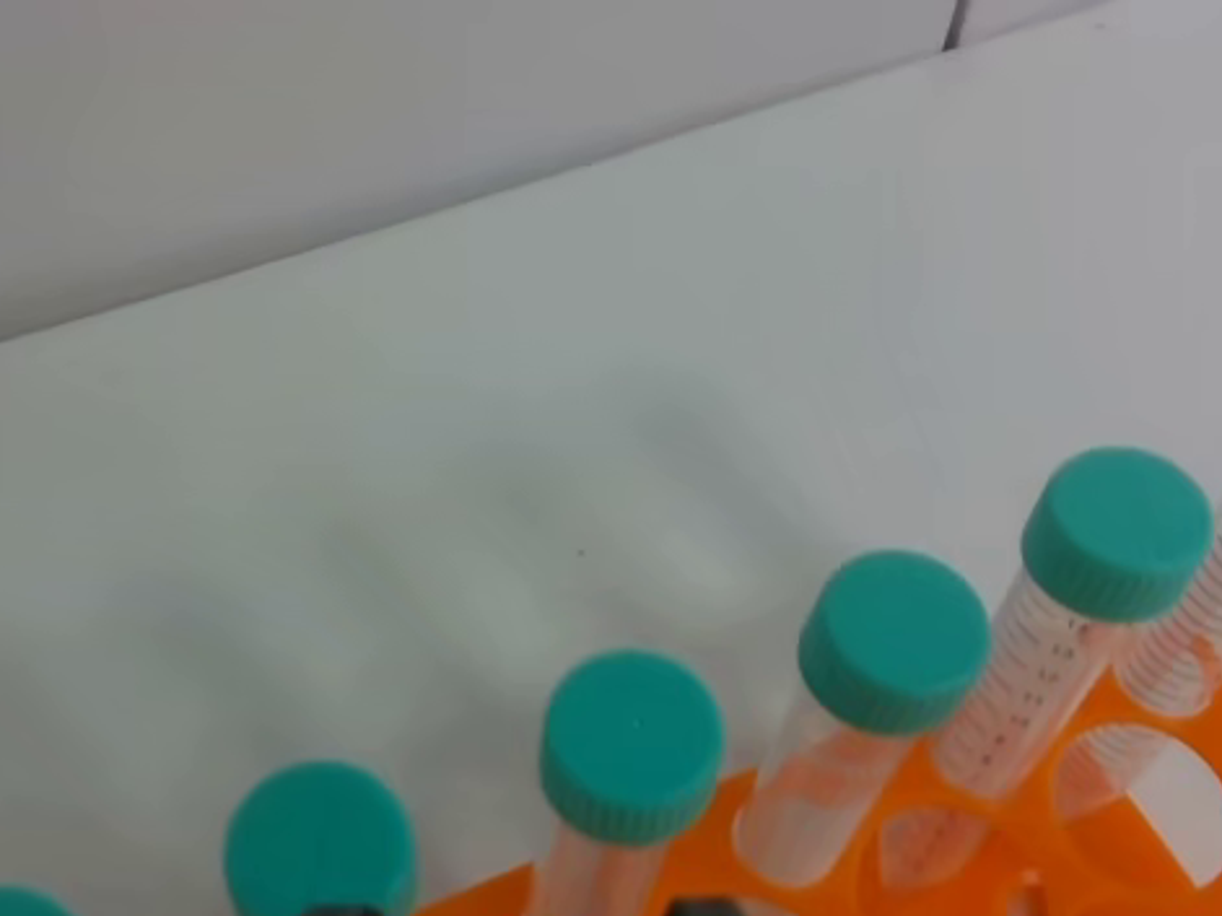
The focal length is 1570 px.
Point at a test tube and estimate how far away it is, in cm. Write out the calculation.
Pixel: (631, 733)
Edges: (542, 787), (700, 814)
Size in pixels = √((700 - 542)² + (814 - 787)²) = 160 px
Physical size ≈ 1.8 cm
Depth = focal length · physical size / size in pixels = 1570 · 1.8 / 160 = 17.7 cm
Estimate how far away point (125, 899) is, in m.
0.28
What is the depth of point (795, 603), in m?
0.31
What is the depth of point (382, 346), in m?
0.35
